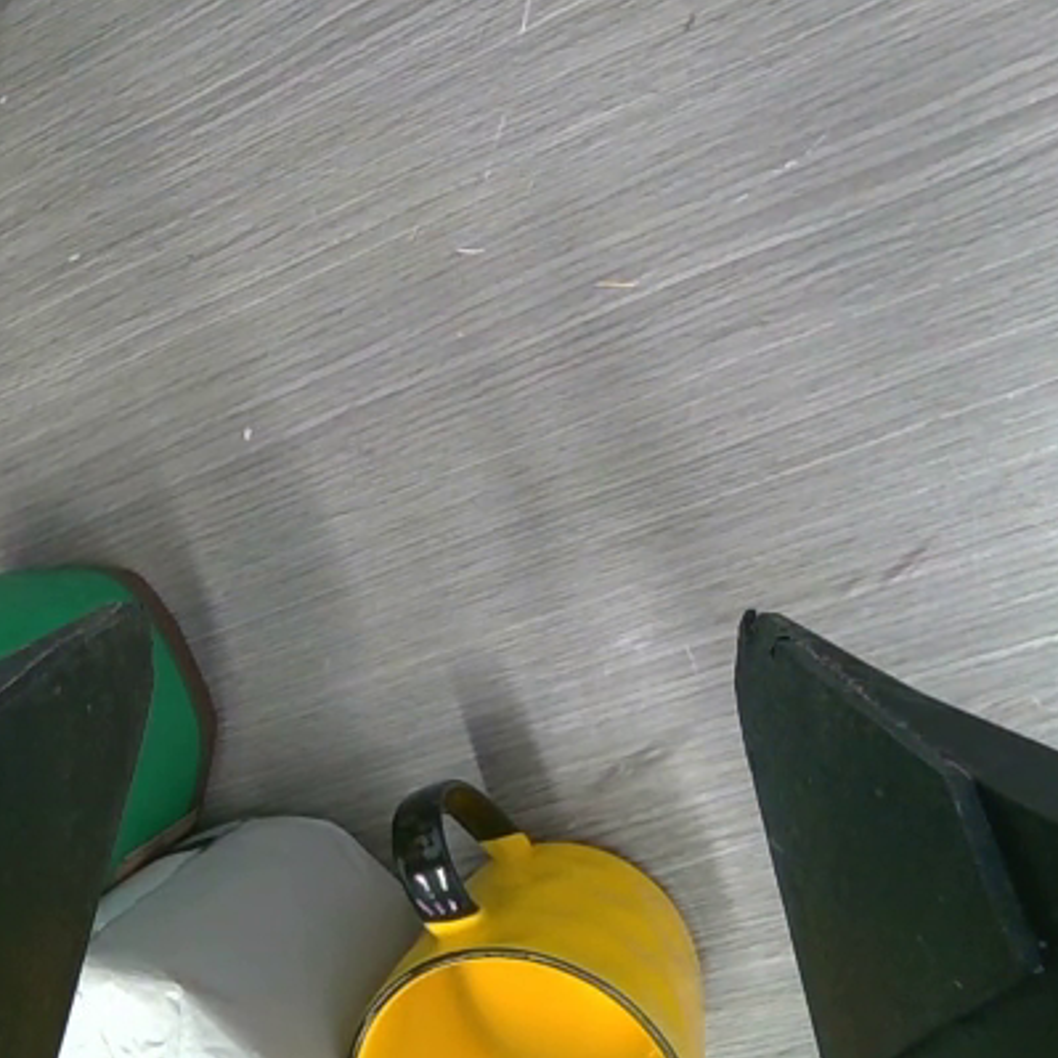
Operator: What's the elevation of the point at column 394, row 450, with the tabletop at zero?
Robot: about 0.0 cm
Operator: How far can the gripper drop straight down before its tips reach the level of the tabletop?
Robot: about 17.5 cm
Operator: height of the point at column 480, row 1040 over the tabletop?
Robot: about 3.8 cm
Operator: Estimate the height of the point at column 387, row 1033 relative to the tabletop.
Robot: about 8.4 cm
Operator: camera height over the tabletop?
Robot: about 31.7 cm
